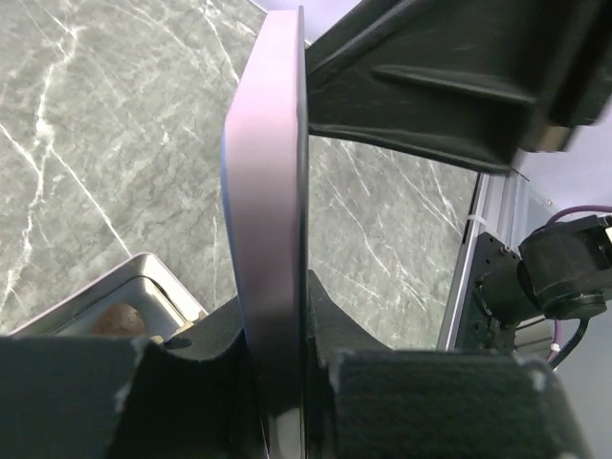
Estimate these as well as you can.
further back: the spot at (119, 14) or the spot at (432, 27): the spot at (119, 14)
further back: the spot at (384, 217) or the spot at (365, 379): the spot at (384, 217)
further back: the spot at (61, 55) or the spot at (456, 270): the spot at (456, 270)
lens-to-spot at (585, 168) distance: 23 inches
